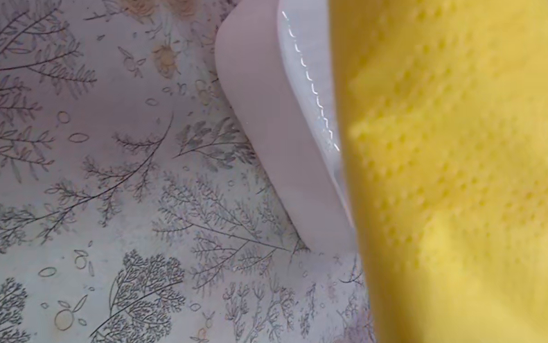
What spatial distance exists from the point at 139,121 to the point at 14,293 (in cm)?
10.8

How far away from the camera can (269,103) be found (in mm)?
352

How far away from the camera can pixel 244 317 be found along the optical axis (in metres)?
0.363

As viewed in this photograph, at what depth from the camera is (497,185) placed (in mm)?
56

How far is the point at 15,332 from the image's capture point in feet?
0.761

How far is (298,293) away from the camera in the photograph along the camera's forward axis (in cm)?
43.3

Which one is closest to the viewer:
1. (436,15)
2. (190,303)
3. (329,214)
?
(436,15)

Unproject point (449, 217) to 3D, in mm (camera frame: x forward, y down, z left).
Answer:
(57, 6, -23)

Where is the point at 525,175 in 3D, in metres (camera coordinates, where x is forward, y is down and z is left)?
(0.056, 0.001, -0.034)

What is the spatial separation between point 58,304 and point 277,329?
0.193m

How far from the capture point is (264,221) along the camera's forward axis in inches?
15.81

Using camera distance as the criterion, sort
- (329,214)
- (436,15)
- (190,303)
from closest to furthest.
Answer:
(436,15) < (190,303) < (329,214)

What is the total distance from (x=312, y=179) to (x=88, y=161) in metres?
0.163

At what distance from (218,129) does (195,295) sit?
0.112 m

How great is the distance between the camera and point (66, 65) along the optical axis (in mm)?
269

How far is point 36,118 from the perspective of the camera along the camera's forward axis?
0.253 metres

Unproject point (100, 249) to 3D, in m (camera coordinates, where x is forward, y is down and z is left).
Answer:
(0.271, 0.038, 0.084)

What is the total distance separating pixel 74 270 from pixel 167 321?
6.7 cm

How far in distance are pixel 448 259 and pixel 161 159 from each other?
0.890 feet

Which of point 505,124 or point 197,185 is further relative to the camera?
point 197,185

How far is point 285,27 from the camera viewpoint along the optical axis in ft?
1.075
